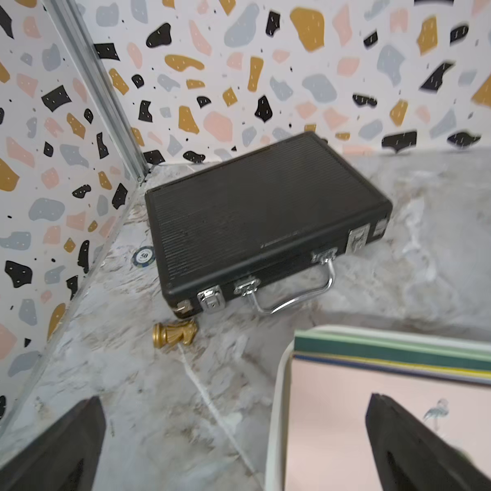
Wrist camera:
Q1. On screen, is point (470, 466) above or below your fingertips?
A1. In the shot, point (470, 466) is below the fingertips.

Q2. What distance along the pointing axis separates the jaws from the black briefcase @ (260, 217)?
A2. Roughly 27.3 cm ahead of the tips.

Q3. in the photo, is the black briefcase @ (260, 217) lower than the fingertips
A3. No.

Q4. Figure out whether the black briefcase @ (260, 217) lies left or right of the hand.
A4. From what I can see, right.

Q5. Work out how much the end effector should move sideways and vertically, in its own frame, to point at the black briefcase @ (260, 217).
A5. You'd move 3.2 cm right and 3.2 cm down.

